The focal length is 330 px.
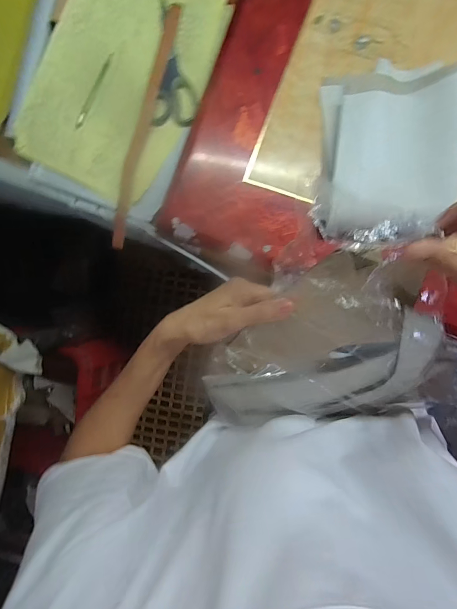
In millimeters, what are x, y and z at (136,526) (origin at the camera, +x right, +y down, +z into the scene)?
(-65, 157, 227)

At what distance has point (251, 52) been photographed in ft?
1.529

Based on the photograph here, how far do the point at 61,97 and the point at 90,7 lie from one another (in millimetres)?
145

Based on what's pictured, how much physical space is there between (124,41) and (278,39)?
9.46 inches

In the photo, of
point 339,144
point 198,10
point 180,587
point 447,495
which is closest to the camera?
point 180,587

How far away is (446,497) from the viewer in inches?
8.42

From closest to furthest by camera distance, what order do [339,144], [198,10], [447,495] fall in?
[447,495] → [339,144] → [198,10]

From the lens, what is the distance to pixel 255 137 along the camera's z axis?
0.463 metres

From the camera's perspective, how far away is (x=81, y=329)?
1.121 metres

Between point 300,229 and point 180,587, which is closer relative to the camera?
point 180,587

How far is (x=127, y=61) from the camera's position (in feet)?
1.687

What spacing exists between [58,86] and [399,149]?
19.86 inches

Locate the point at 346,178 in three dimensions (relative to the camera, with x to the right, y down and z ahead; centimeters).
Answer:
(15.3, -16.4, 43.6)

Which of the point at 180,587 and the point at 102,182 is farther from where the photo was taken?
the point at 102,182

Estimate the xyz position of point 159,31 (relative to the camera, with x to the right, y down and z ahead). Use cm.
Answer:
(-10.9, -42.8, 51.7)

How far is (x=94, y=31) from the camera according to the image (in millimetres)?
508

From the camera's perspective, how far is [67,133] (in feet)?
1.652

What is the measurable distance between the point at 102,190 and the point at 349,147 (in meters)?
0.357

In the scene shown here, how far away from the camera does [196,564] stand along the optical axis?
189mm

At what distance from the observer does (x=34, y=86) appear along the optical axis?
1.648 ft

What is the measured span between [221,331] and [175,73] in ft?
1.429

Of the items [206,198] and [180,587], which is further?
[206,198]

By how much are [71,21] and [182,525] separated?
0.687 metres
